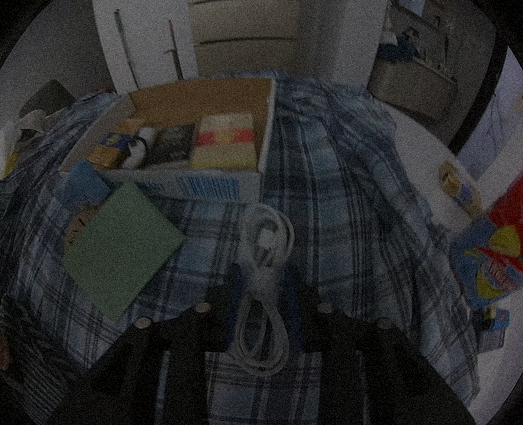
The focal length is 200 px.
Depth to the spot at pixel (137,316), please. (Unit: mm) 115
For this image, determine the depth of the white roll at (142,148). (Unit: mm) 171
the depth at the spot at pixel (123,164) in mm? 186
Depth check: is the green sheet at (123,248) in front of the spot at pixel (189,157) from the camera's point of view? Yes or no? yes
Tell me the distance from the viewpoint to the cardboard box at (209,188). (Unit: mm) 147
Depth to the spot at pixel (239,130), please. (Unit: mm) 181
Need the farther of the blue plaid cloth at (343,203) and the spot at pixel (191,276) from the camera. blue plaid cloth at (343,203)
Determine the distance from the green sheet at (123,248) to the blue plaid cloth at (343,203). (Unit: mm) 180
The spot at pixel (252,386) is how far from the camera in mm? 96
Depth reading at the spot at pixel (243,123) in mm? 188
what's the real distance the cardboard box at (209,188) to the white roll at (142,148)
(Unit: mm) 98
